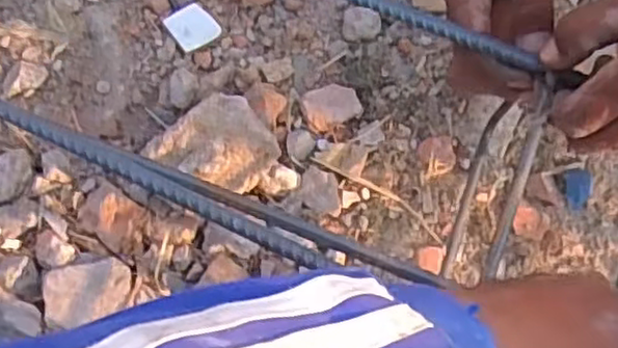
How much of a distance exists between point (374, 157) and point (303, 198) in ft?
0.212

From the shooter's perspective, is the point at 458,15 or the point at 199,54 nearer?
the point at 458,15

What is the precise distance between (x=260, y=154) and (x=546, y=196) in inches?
8.76

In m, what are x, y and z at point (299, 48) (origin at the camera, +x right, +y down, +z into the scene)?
(-0.008, -0.102, 0.576)

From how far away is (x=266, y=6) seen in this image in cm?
58.0

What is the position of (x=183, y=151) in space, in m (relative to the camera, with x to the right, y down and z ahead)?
(-0.089, -0.016, 0.497)

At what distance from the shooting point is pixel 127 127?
1.851 feet

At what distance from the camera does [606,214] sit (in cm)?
55.5

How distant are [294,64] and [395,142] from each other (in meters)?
0.102

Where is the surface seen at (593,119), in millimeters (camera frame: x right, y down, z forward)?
(145, -28, 369)

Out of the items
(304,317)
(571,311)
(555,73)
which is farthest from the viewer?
(555,73)

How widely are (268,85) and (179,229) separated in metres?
0.131

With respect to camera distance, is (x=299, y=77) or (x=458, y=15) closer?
(x=458, y=15)

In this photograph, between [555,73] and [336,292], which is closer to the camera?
[336,292]

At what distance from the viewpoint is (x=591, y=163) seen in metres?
0.564

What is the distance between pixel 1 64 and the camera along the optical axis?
21.98 inches

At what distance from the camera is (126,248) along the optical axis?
0.523 meters

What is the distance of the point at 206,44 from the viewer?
56.5 centimetres

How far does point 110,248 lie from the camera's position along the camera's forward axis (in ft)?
1.715

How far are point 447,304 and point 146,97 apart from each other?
37.3 centimetres

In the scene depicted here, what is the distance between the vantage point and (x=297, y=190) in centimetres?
53.8

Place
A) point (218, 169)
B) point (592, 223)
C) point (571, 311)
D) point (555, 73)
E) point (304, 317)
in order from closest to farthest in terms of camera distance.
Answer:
1. point (304, 317)
2. point (571, 311)
3. point (555, 73)
4. point (218, 169)
5. point (592, 223)
